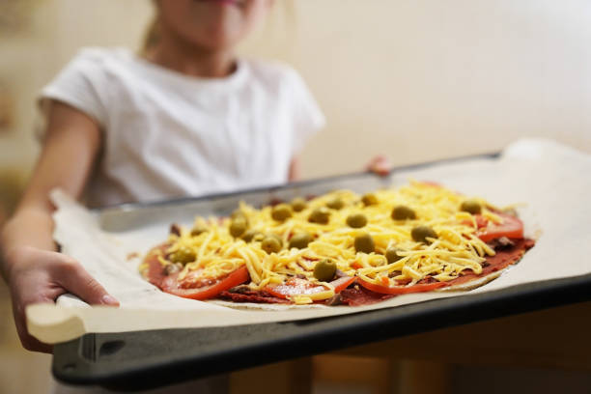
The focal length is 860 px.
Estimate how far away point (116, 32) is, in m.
1.38
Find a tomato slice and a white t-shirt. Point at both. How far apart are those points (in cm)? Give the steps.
Tomato slice: pixel (401, 288), depth ≈ 58.8 cm
White t-shirt: pixel (186, 126), depth ≈ 98.9 cm
Gap across the image ≈ 24.5 cm
Depth gap = 98.9 − 58.8 = 40.1 cm
Total distance = √(gap across the image² + depth gap²) = √(24.5² + 40.1²) = 47.0 cm
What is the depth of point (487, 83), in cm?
133.1
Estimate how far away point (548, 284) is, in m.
0.57
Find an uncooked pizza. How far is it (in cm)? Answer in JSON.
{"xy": [340, 248], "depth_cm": 65.9}
